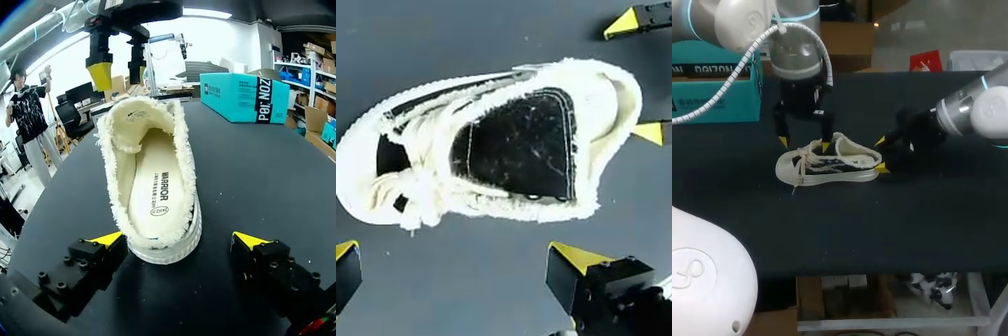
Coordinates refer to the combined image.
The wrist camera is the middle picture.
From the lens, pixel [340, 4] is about 179 mm away.
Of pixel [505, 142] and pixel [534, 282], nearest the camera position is pixel [505, 142].
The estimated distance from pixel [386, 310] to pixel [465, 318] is 89 mm.
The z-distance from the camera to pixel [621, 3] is 241 mm.
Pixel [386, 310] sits 243 mm from the camera.
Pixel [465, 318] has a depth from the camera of 266 mm.
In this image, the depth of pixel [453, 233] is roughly 242 mm.
